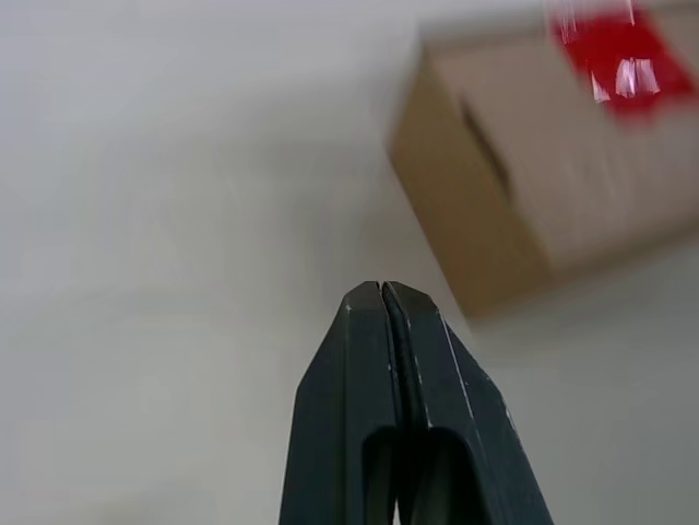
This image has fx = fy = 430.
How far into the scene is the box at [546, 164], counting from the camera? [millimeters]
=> I'd estimate 134mm.
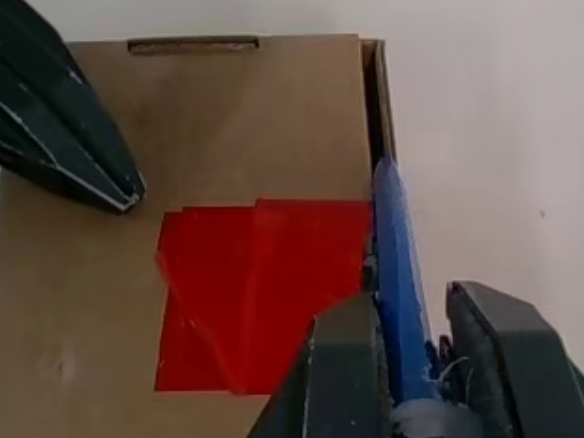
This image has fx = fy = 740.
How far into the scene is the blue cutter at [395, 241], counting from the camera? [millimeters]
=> I'd estimate 108mm.
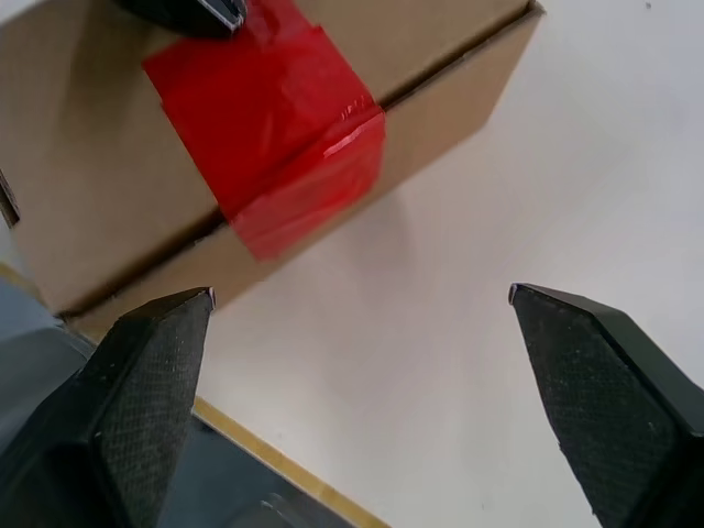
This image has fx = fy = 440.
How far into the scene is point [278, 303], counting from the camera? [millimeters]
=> I'd estimate 156mm.
